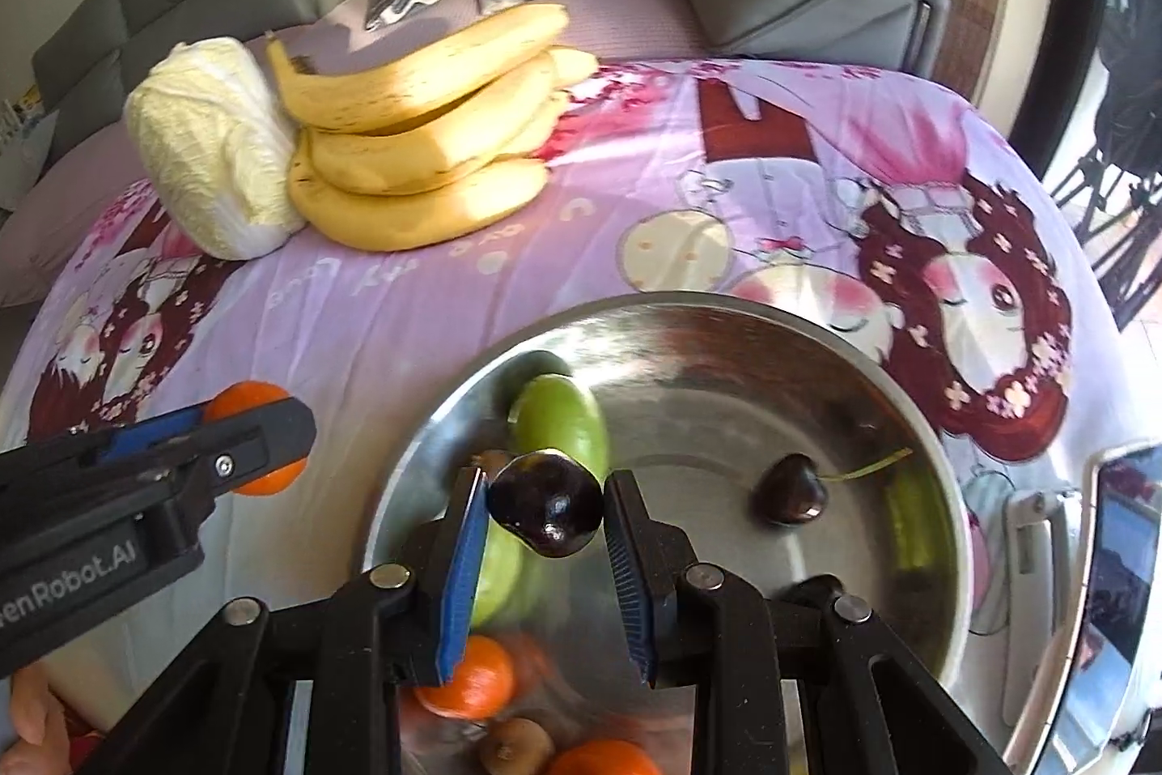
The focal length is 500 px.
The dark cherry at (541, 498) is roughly 0.028 m across.
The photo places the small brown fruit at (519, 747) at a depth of 0.133 m.
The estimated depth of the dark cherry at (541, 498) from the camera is 0.114 m.
